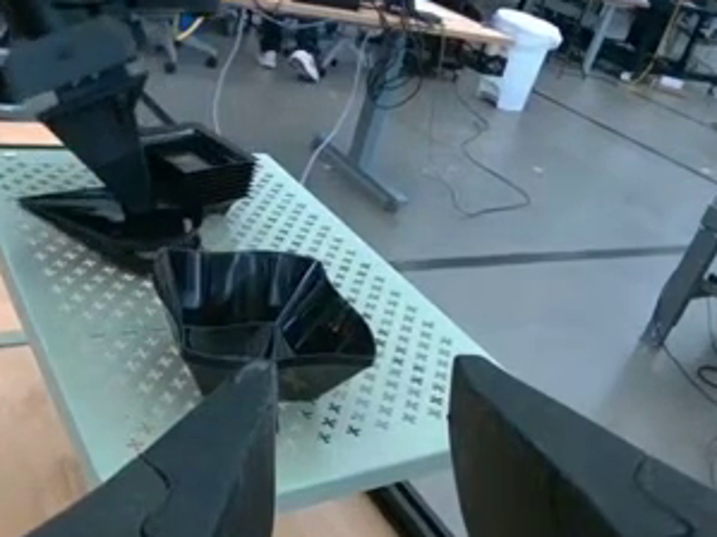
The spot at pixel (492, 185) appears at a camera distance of 384.4 centimetres.
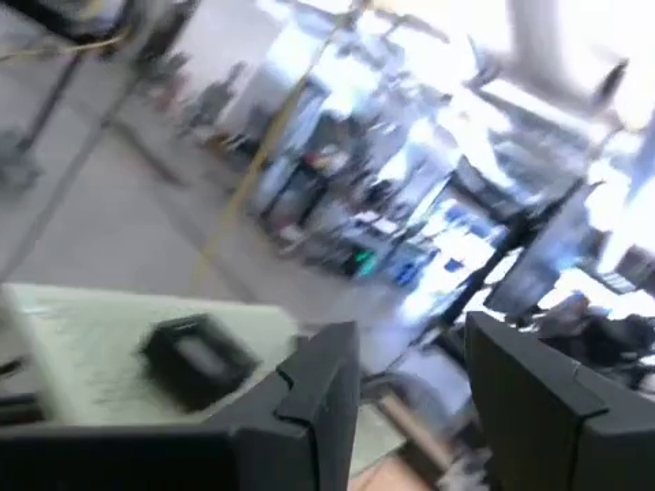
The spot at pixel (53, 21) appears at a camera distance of 219.0 centimetres.
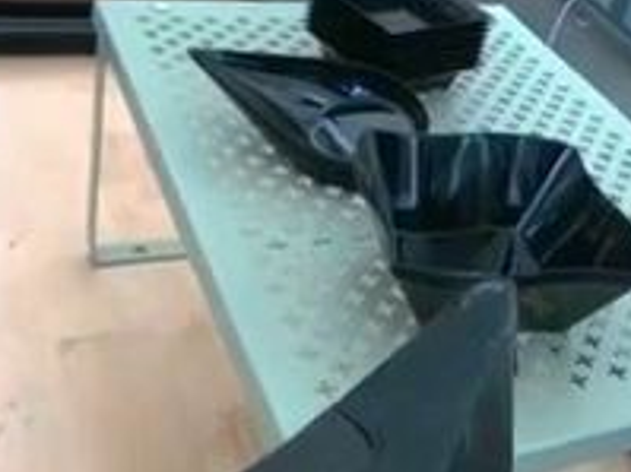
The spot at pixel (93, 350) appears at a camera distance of 54.2 centimetres.
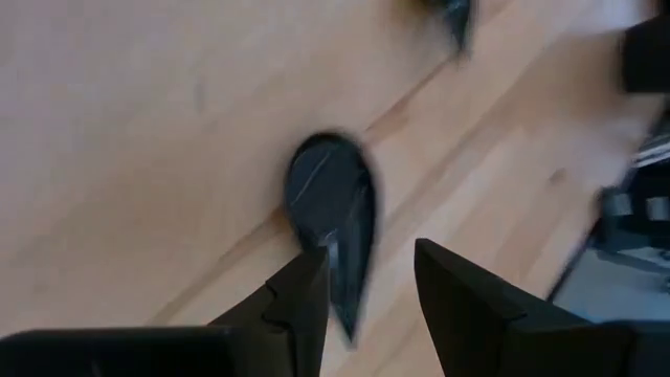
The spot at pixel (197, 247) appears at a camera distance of 13.6 centimetres.
